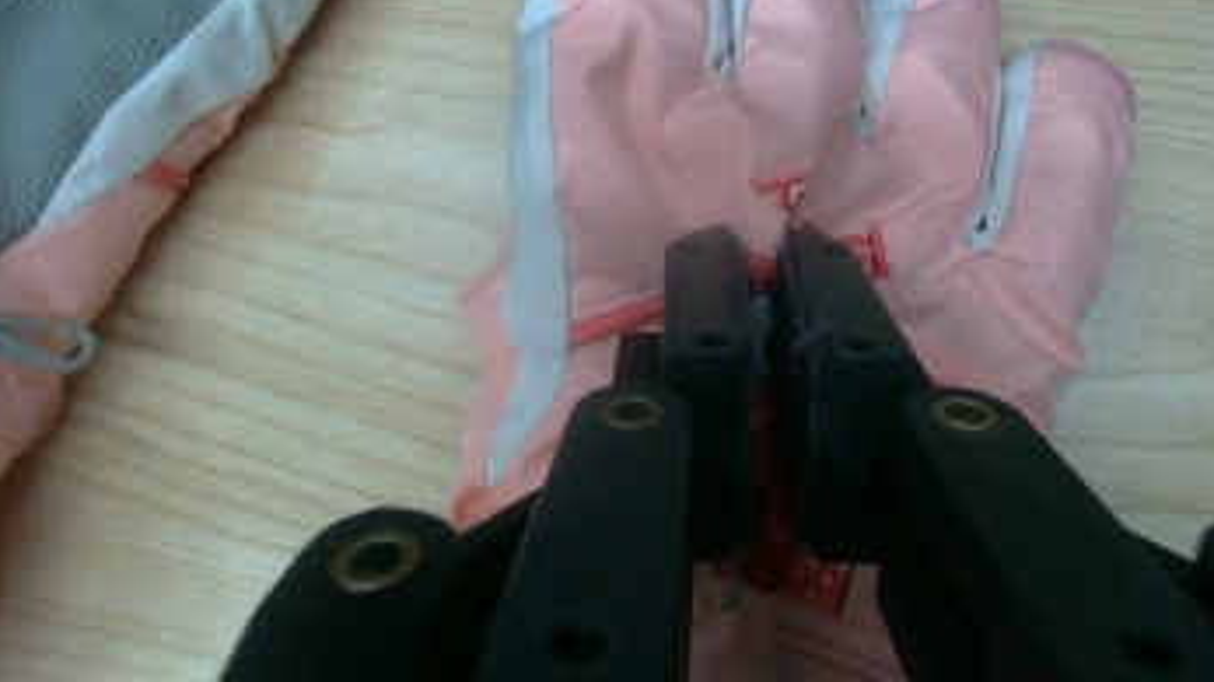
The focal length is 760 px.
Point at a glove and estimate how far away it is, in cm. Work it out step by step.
Position in the image: (690, 26)
Edges: (512, 171), (788, 217)
Span in the image = √((788 - 512)² + (217 - 171)²) = 280 px
Actual span ≈ 3.8 cm
Depth = focal length · actual span / span in the image = 760 · 3.8 / 280 = 10.3 cm
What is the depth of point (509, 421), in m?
0.098
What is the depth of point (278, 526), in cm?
13.4
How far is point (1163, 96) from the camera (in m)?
0.153
